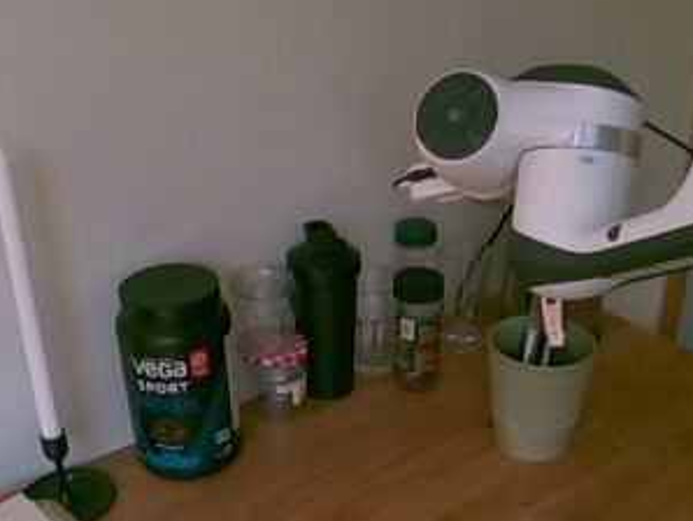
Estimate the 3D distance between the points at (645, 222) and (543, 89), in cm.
14.6
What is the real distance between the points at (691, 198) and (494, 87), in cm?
18.6
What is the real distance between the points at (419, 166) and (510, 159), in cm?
17.3
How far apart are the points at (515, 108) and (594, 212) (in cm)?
9.9
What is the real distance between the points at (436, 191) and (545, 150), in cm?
18.6
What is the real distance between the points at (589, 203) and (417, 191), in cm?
23.3
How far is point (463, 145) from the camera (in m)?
0.704
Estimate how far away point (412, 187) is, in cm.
90.7
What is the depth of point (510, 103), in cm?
69.9
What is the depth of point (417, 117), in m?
0.731
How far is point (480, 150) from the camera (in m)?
0.701
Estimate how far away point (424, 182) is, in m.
0.899
